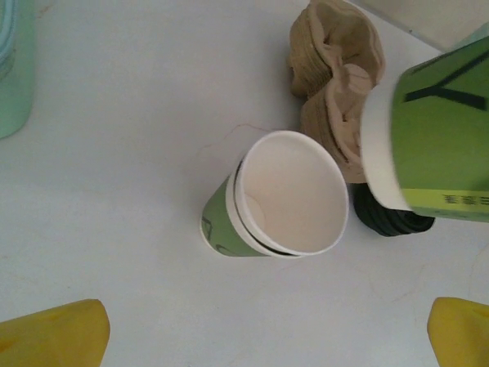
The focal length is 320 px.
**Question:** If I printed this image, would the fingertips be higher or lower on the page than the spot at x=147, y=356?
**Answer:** higher

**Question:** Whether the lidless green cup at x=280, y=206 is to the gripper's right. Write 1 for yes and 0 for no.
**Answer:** 1

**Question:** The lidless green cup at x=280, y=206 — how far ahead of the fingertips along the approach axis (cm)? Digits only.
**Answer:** 19.7

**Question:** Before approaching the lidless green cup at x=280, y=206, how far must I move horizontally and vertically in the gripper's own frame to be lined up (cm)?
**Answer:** 1.4 to the right and 6.7 down

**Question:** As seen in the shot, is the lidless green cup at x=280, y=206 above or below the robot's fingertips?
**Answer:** above

